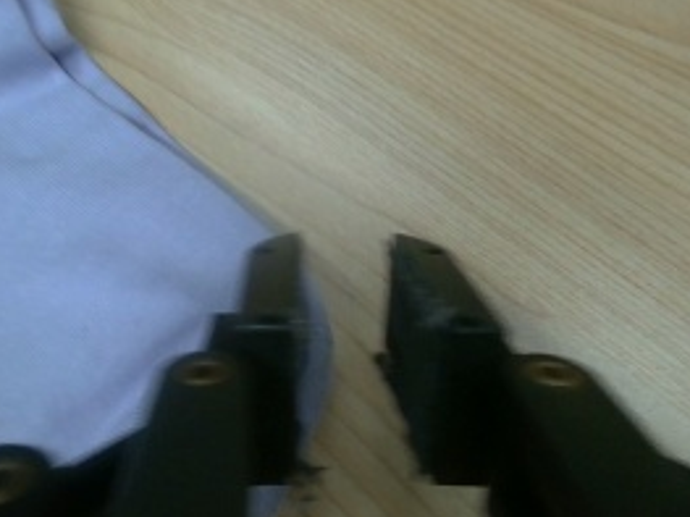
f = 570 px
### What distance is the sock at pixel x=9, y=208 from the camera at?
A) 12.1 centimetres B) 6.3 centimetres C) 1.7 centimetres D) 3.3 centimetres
A

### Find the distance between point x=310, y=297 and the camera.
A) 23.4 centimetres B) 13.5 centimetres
B

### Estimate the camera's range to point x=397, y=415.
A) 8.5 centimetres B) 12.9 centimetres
B

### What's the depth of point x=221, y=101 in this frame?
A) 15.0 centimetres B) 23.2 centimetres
A

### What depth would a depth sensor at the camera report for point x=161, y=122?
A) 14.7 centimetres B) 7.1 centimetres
A

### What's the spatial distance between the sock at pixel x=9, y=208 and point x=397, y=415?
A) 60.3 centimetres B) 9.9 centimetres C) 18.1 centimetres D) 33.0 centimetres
B

